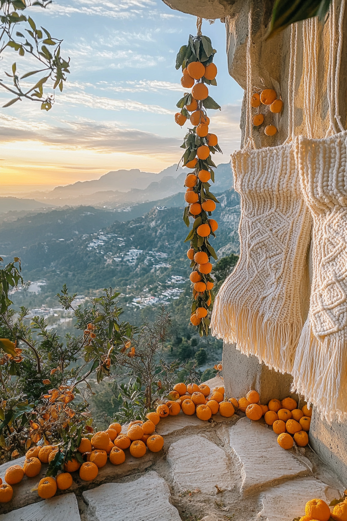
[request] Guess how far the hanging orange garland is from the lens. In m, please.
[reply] 1.65
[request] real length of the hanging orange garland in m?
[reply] 1.26
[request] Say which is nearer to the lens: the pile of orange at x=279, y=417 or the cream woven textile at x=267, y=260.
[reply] cream woven textile
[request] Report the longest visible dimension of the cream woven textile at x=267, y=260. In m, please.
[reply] 0.64
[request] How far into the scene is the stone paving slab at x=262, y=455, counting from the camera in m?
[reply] 1.43
